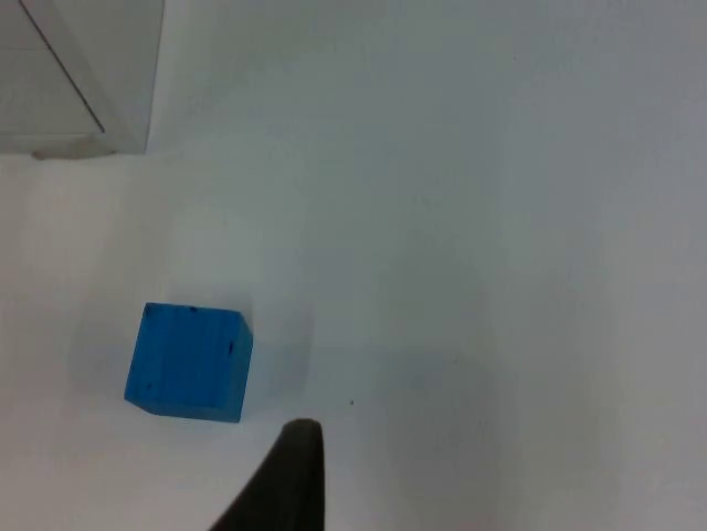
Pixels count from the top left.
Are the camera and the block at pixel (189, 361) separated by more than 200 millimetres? Yes
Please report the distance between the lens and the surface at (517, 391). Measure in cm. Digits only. 37.8
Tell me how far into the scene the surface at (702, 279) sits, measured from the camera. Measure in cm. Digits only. 39.9
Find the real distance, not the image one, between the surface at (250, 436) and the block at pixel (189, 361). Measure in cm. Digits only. 6.4
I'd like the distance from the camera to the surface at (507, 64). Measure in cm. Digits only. 46.1
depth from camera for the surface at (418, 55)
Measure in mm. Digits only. 466
